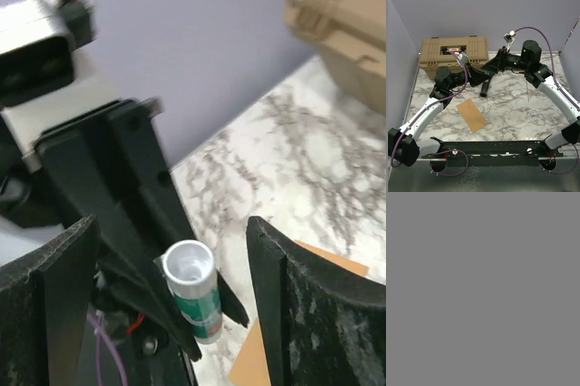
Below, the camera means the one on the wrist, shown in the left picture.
The glue stick seen at (196, 298) is positioned to the gripper's right.
Measured along the approach axis, the fingertips are short of the envelope seen at (248, 367) by 1.3 inches.
The left/right displacement of the envelope seen at (248, 367) relative to the tool tip is 3.7 inches to the right.
